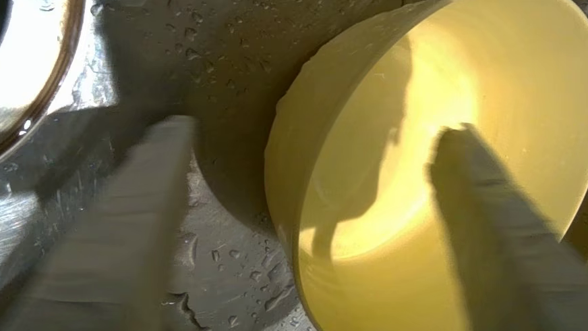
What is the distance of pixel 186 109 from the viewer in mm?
143

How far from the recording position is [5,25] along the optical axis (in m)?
0.11

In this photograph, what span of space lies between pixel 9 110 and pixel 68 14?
32 mm

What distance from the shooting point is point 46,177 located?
4.93 inches

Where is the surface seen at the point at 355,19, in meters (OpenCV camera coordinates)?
(0.022, -0.054, 0.162)

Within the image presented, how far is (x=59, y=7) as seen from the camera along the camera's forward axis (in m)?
0.11

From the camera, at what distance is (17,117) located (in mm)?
118

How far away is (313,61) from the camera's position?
154 mm

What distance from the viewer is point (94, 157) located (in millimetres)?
135

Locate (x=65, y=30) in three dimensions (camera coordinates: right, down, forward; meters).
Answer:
(-0.063, -0.037, 0.116)

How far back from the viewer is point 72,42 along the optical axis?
0.396 feet

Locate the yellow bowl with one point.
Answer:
[446, 90]
